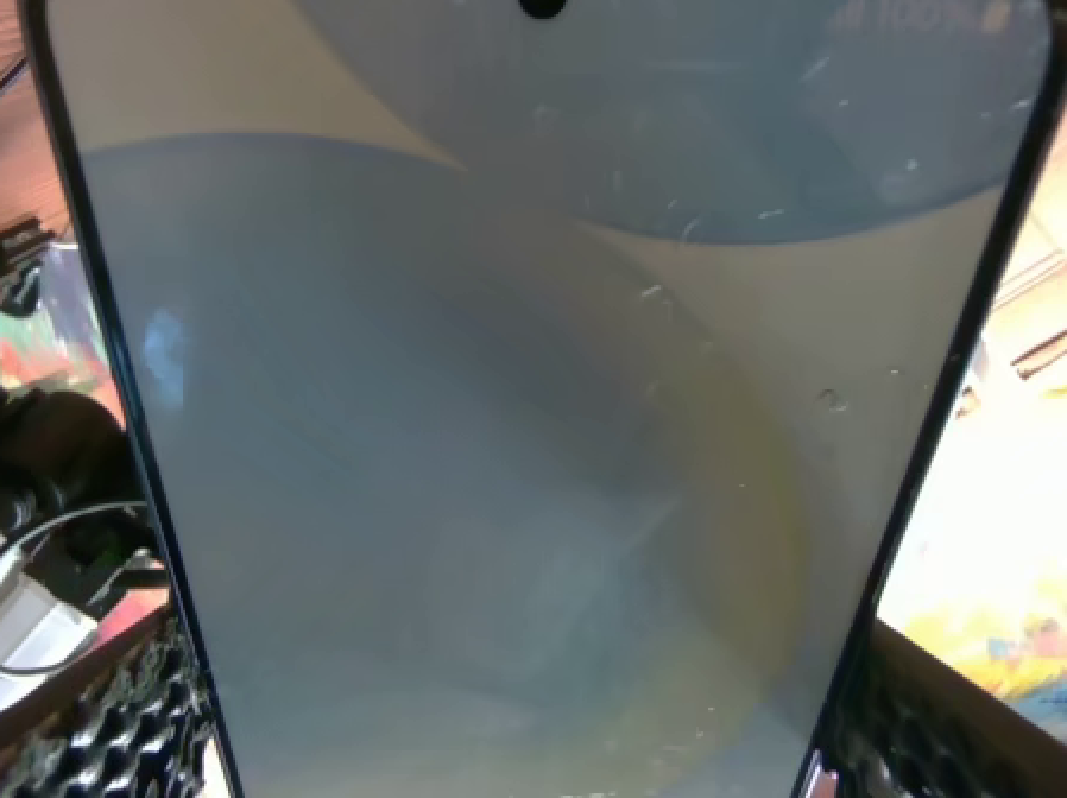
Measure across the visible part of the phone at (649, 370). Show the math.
Physical size ≈ 7.4 cm
Edges: (115, 370), (963, 370)
Size in pixels = 963 - 115 = 848 px
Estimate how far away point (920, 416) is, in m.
0.066
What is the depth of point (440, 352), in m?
0.066
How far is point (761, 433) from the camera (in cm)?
6.8
